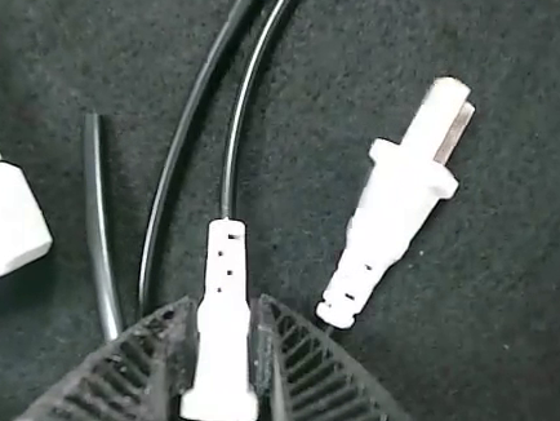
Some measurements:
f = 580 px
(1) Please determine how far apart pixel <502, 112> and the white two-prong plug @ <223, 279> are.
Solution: They're about 7.3 centimeters apart.
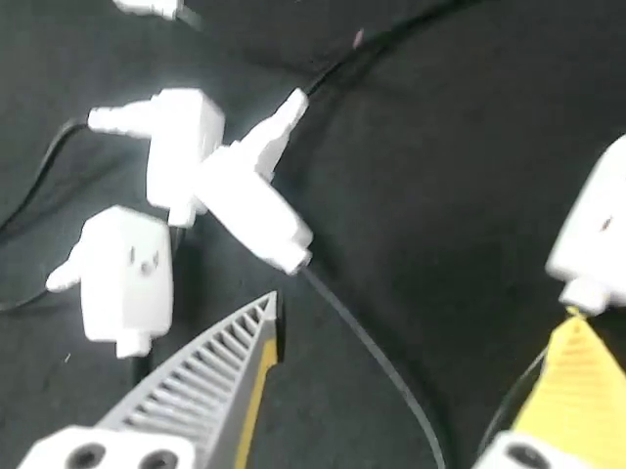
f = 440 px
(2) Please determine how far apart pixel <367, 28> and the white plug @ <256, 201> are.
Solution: They're about 9.8 centimeters apart.
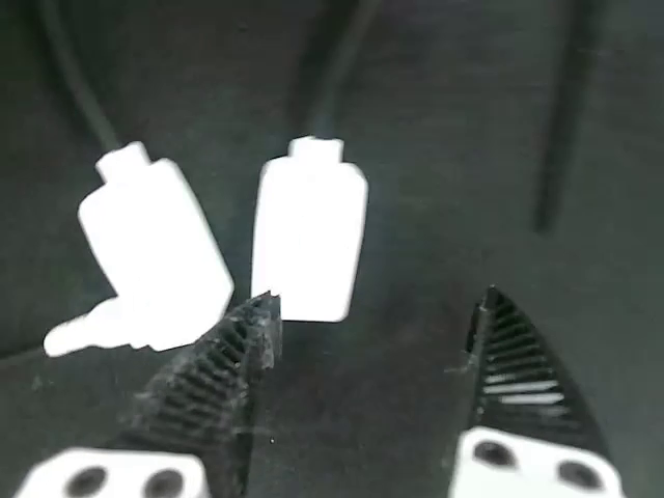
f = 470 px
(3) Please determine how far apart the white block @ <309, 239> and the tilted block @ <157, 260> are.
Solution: They're about 5.1 centimeters apart.
